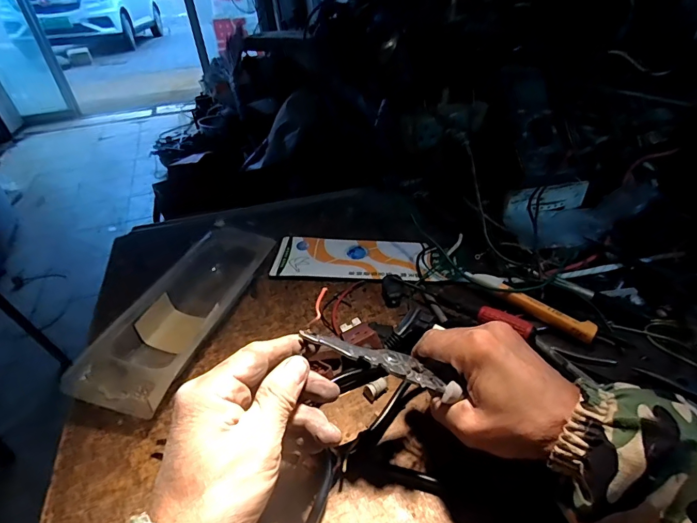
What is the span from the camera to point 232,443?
0.22 meters

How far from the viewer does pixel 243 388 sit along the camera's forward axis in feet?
0.81

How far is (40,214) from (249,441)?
2780mm

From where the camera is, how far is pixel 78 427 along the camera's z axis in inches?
14.47

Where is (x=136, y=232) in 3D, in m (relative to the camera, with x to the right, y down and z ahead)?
(-0.305, -0.042, 0.614)

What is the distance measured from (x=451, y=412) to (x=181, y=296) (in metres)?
0.35

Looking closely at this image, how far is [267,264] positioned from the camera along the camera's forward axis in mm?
540

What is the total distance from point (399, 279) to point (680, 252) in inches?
13.27

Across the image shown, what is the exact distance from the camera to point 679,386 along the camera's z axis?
1.167 ft

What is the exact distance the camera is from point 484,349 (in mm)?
269

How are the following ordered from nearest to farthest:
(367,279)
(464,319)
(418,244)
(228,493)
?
1. (228,493)
2. (464,319)
3. (367,279)
4. (418,244)

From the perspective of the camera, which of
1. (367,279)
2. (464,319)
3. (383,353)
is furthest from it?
(367,279)

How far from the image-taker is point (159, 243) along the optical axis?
58.7cm

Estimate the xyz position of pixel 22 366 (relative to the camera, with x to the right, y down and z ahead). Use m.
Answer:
(-1.292, 0.419, 1.727)

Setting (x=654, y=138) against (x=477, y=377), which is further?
(x=654, y=138)

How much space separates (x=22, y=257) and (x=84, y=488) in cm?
222.6

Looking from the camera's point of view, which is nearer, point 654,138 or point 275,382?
point 275,382

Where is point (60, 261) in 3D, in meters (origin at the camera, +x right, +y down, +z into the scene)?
(-1.357, 0.000, 2.036)

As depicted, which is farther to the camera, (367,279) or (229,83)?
(229,83)

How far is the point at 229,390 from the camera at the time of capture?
0.24m

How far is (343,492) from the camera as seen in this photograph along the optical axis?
0.32m

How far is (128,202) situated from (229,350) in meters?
2.41

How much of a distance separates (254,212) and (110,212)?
6.908 ft
